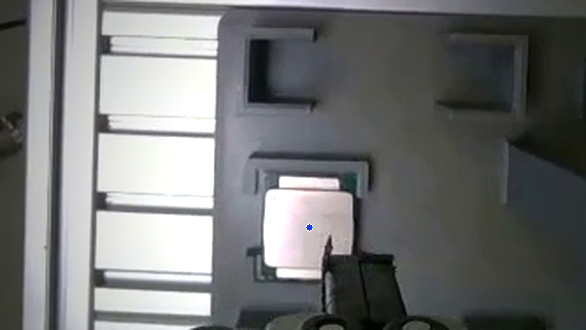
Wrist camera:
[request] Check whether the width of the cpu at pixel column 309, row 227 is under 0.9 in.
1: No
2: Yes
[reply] 1
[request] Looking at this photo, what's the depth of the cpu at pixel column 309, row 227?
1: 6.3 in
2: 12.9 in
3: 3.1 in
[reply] 2
